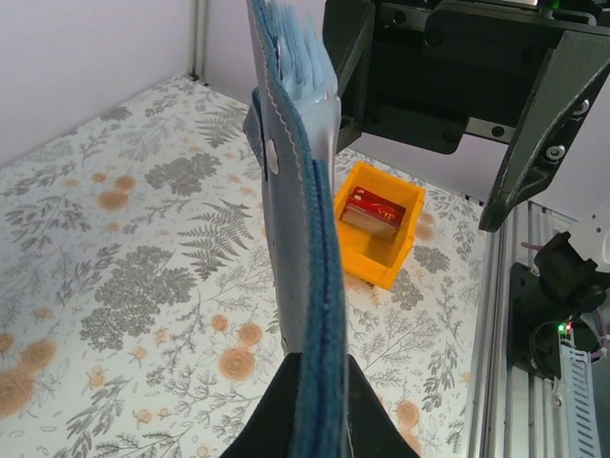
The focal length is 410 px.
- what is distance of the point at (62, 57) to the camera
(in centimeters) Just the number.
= 60.9
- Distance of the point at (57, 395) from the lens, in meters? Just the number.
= 0.404
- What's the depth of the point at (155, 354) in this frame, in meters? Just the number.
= 0.453
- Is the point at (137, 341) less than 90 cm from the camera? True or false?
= true
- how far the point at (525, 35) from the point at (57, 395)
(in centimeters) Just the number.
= 47.4
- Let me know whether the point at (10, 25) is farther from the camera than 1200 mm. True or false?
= false
